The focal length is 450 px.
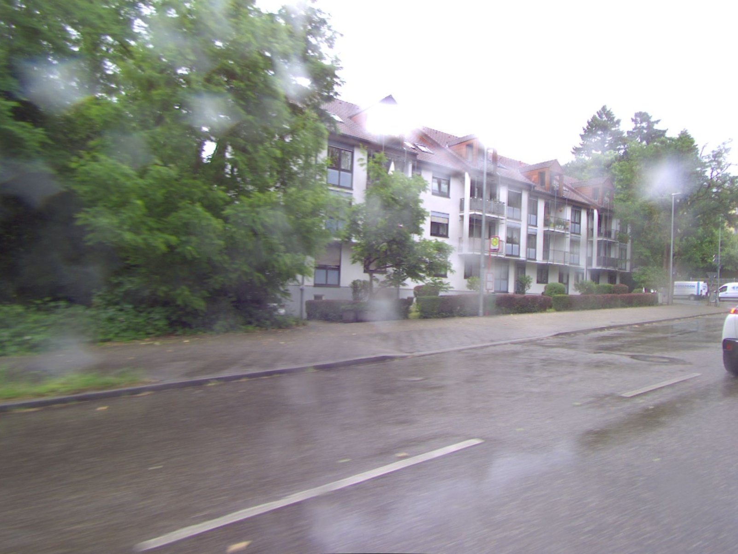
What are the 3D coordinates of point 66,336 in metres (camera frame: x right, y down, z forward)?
(-6.32, 1.20, 9.64)

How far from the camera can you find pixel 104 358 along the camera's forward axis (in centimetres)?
732

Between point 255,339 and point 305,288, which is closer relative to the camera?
point 255,339

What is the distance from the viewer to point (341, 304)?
1940 cm

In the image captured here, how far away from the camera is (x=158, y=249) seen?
431 inches

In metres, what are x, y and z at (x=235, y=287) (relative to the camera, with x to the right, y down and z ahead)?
(-3.77, 0.29, 12.94)

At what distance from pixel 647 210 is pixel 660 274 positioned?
7.32m

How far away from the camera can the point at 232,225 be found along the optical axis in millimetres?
11339

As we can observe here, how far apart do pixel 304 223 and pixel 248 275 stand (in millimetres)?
2208

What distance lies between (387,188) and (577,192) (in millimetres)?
35735

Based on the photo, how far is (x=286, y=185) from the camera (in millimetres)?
11819

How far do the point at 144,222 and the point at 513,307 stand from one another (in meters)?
16.7

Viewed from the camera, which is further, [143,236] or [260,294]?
[260,294]

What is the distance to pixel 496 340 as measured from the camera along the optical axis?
1117cm

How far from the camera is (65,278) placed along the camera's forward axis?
13.4 metres

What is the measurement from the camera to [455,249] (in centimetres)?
3245

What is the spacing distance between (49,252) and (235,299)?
18.6 feet

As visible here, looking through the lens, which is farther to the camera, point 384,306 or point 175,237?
point 384,306

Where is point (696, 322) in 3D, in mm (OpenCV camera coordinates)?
(5629, 739, 7672)

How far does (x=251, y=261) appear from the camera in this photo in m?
12.3

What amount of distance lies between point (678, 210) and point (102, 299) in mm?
44366

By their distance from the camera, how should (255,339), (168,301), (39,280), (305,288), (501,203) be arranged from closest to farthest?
(255,339)
(168,301)
(39,280)
(305,288)
(501,203)

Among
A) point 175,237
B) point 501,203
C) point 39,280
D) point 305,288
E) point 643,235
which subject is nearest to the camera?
point 175,237
